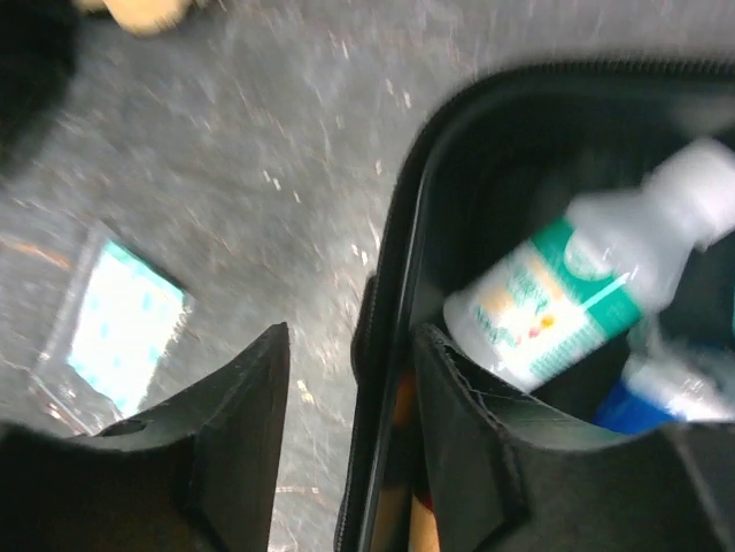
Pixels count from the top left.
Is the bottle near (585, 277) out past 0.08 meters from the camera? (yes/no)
Yes.

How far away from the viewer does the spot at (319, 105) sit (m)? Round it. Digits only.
0.24

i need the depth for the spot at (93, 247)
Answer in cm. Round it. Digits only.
30

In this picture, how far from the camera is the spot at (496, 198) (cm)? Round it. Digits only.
22

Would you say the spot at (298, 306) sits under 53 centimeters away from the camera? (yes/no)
Yes.

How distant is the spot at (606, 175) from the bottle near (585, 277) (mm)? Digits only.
66

